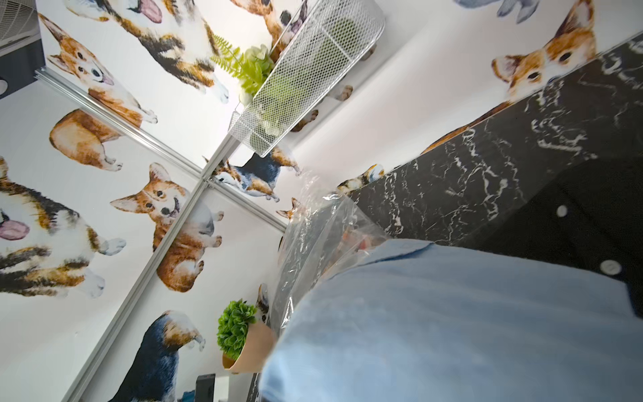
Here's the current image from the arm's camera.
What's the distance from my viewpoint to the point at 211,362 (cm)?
72.0 cm.
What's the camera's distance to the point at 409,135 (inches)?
24.8 in.
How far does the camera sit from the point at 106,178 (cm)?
70.7 cm.
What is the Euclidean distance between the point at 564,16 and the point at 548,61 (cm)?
7.2 cm.
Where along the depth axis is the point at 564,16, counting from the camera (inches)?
15.8 in.
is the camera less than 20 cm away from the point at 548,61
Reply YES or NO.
NO.
